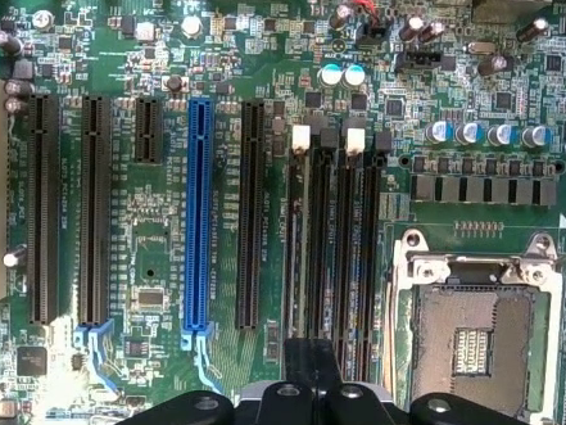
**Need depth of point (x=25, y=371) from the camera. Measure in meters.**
0.204 meters

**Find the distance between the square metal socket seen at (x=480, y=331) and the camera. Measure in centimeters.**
21.5 centimeters

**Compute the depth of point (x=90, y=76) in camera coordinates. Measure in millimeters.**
198 millimeters

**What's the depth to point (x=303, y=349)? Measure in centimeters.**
14.3 centimeters

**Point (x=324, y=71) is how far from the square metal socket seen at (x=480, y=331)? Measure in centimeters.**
12.6 centimeters

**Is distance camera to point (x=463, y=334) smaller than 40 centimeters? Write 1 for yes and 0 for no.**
1

